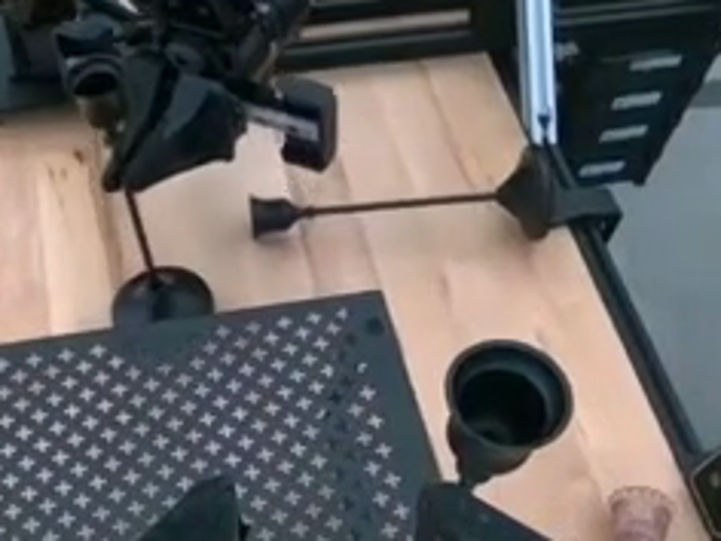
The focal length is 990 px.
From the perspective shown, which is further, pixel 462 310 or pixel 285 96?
pixel 462 310

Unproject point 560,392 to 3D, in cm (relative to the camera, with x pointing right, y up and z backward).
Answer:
(5.1, -3.3, -26.5)

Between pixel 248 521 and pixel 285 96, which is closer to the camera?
pixel 248 521

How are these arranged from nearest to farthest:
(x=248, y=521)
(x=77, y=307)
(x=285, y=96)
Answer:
(x=248, y=521), (x=285, y=96), (x=77, y=307)

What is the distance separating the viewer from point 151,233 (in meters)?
0.707

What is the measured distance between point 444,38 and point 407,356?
319 mm

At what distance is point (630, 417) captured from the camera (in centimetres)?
66.2

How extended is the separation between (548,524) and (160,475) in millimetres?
264

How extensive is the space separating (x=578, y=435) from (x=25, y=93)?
1.567ft

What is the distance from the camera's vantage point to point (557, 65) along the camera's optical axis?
2.928ft

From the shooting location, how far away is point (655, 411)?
66.6 centimetres

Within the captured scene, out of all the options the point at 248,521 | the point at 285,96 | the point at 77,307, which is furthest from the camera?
the point at 77,307

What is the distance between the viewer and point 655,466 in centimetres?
64.1

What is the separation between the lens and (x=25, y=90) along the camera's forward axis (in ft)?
2.472

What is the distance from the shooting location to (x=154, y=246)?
27.60 inches

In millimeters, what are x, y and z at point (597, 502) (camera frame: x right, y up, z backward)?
(144, -144, -620)

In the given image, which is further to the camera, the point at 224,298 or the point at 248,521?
the point at 224,298

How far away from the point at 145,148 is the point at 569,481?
0.329 meters

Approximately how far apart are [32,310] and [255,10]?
0.252 metres

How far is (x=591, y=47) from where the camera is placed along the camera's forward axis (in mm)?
895

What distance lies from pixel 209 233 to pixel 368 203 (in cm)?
12.2

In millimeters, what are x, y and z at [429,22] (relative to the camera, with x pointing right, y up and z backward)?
(55, 208, -875)

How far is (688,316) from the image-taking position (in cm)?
173.3
